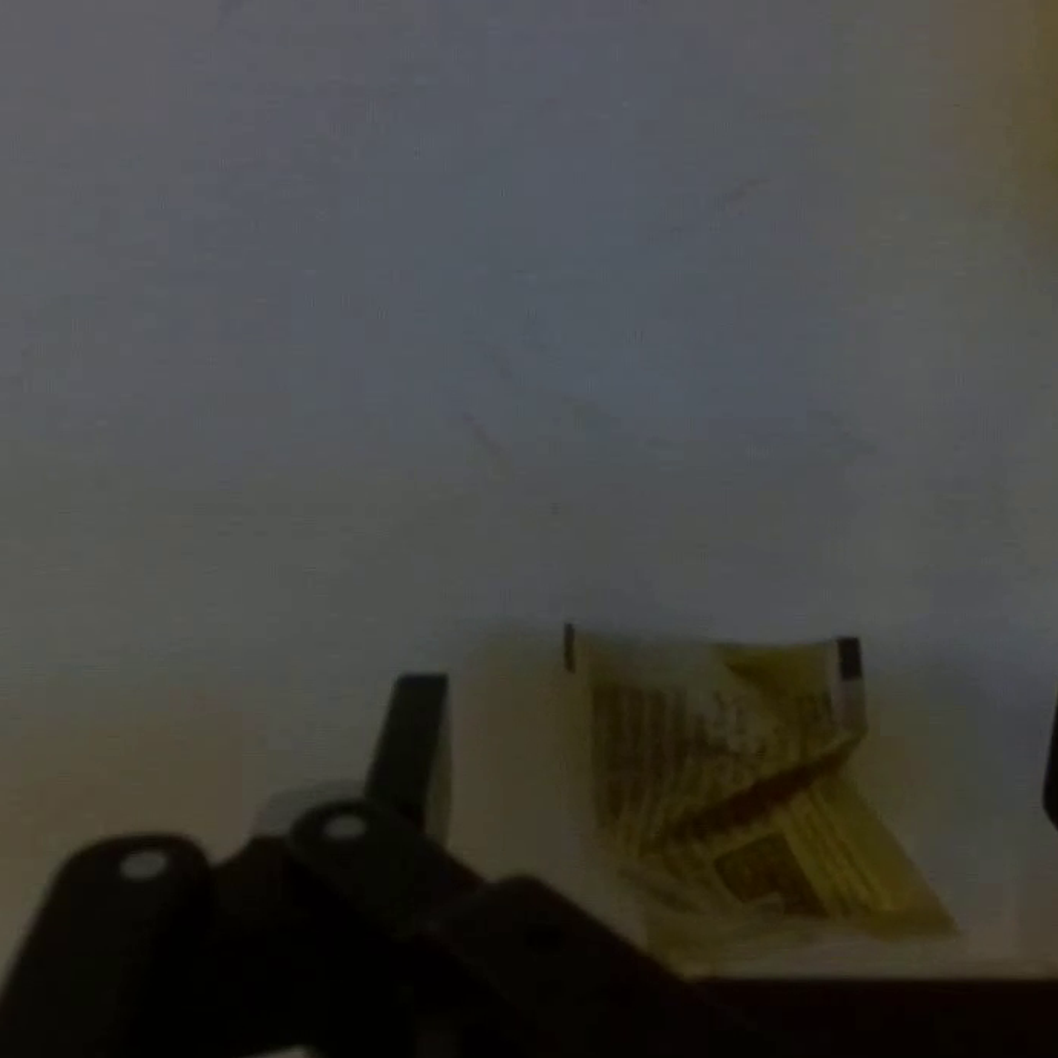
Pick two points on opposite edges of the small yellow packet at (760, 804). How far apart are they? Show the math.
Real size ≈ 4.4 cm
Edge pixels: (732, 646), (786, 945)
Apparent size = √((786 - 732)² + (945 - 646)²) = 304 px
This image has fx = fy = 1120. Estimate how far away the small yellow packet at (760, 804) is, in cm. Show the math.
Depth = focal length · real size / apparent size = 1120 · 4.4 / 304 = 16.2 cm
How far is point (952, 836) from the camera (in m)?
0.17
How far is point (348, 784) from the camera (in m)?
0.18
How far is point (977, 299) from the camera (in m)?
0.15
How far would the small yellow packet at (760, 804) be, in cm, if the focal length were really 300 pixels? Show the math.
Depth = focal length · real size / apparent size = 300 · 4.4 / 304 = 4.3 cm
